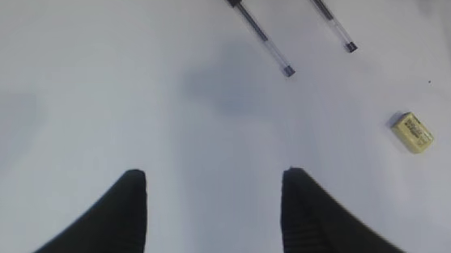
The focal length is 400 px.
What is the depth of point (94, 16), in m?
0.346
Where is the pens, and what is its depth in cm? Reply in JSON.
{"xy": [244, 9], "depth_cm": 37.1}
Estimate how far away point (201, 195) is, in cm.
32.9
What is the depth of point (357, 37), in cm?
38.9
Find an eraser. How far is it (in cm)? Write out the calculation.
Location: (414, 132)
Edges: (399, 119), (426, 148)
Size in the image = √((426 - 399)² + (148 - 119)²) = 40 px
Real size ≈ 3.5 cm
Distance from the camera = focal length · real size / size in the image = 400 · 3.5 / 40 = 35.0 cm
